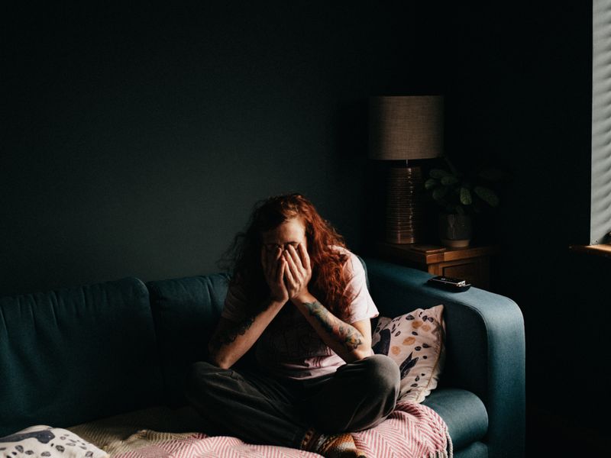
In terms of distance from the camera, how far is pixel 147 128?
8.04ft

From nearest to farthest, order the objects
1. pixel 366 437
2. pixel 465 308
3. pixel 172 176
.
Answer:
pixel 366 437 < pixel 465 308 < pixel 172 176

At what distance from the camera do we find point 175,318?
7.27ft

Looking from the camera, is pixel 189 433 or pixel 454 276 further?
pixel 454 276

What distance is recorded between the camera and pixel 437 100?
2795 mm

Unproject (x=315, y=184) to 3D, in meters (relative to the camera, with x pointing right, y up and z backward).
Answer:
(0.05, 0.20, -2.87)

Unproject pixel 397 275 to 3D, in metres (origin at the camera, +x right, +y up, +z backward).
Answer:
(0.37, -0.19, -2.55)

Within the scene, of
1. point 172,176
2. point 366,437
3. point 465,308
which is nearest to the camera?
point 366,437

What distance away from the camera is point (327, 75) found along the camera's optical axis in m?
2.84

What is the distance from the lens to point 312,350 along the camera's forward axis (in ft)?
6.70

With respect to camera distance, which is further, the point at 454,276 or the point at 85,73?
the point at 454,276

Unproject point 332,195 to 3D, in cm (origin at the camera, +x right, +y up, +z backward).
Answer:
(13, 15, -293)

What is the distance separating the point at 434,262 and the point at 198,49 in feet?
4.30

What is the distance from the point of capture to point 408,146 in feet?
9.04

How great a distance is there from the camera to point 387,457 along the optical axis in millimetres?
1756

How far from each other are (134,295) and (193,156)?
2.15 feet

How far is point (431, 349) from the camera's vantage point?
216cm

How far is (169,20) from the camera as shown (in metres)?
2.45

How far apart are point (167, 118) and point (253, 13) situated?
0.58 m

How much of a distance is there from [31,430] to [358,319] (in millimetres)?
1008

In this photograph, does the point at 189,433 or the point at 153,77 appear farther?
the point at 153,77

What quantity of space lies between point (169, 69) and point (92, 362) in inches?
45.2

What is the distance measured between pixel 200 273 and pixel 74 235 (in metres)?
0.53
